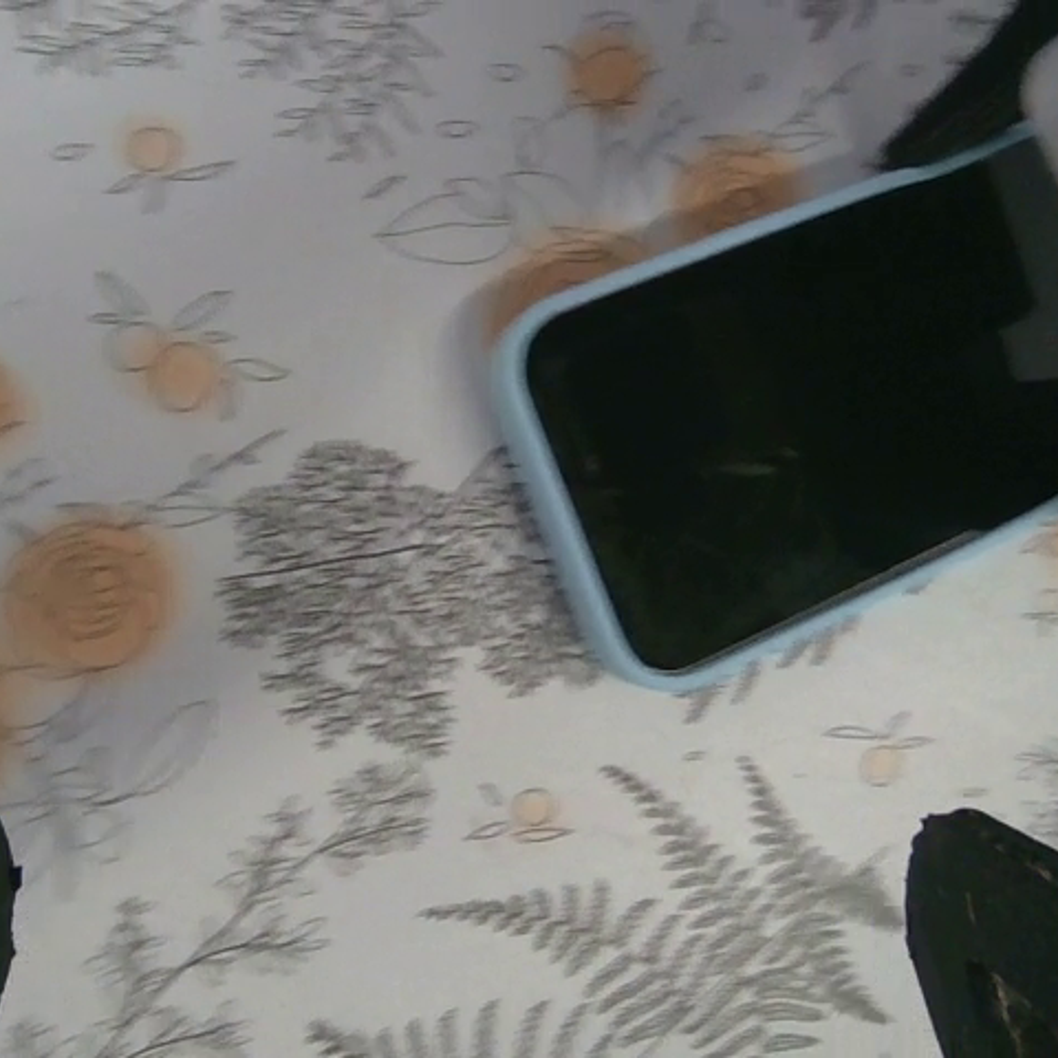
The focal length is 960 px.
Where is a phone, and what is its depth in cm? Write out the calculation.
Position in the image: (794, 413)
Endpoints: (757, 229), (922, 560)
Size in pixels = sqrt((922 - 757)^2 + (560 - 229)^2) = 370 px
Real size: about 7.2 cm
Depth = focal length * real size / size in pixels = 960 * 7.2 / 370 = 18.7 cm
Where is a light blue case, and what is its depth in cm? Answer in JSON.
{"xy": [560, 530], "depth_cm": 17.5}
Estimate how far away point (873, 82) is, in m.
0.200
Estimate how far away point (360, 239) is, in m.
0.179
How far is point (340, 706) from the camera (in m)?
0.175
